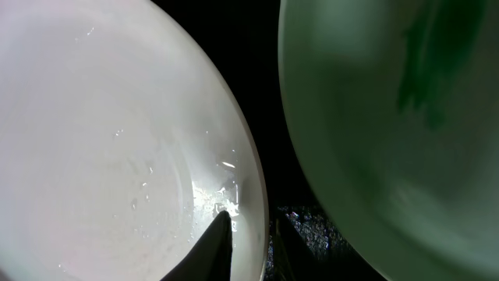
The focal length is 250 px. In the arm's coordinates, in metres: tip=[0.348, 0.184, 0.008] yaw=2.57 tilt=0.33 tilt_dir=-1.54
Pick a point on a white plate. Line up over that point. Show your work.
White plate: at (129, 156)
Where the gripper would land: (247, 229)
Error right in the picture ≈ -0.054 m
Error up in the picture ≈ 0.025 m
Picture right, in the arm's axes = (cos(yaw), sin(yaw)) = (cos(2.57), sin(2.57)) = (-0.841, 0.541)
Picture up, in the arm's axes = (-sin(yaw), cos(yaw)) = (-0.541, -0.841)
Move = error right × picture right + error up × picture up = -0.054 × (-0.841, 0.541) + 0.025 × (-0.541, -0.841) = (0.032, -0.050) m
Target = tip + move = (0.348, 0.184) + (0.032, -0.050) = (0.380, 0.134) m
Length of the move = √(0.032² + (-0.050)²) = 0.059 m
Lined up to begin with (within 0.02 m)? 0.059 ≥ 0.02, so no
